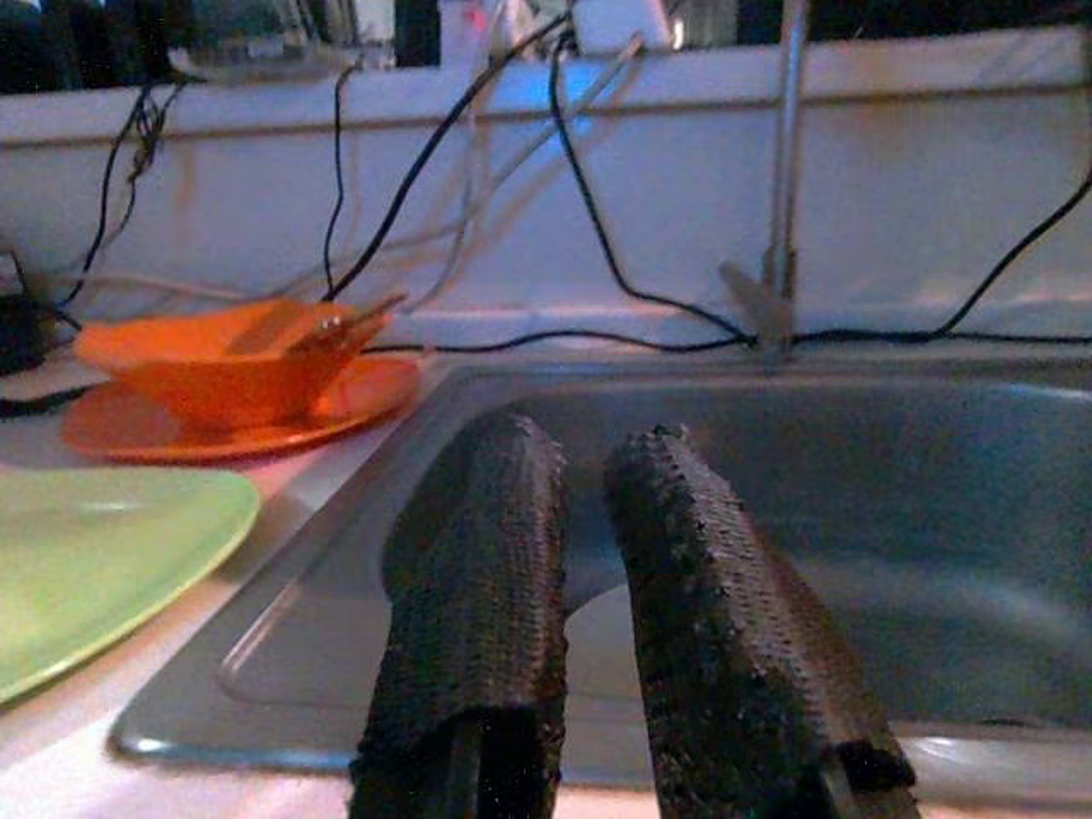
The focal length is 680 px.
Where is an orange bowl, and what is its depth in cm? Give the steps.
Location: (232, 359)
Edges: (125, 382), (356, 350)
Span in pixels = sqrt((356 - 125)^2 + (382 - 350)^2) = 233 px
Physical span: about 13.1 cm
Distance from the camera = focal length * physical span / span in pixels = 680 * 13.1 / 233 = 38.2 cm
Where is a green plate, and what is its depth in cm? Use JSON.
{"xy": [99, 545], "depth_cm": 28.9}
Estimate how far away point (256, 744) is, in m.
0.186
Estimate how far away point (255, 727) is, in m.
0.193
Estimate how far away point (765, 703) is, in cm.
5.7
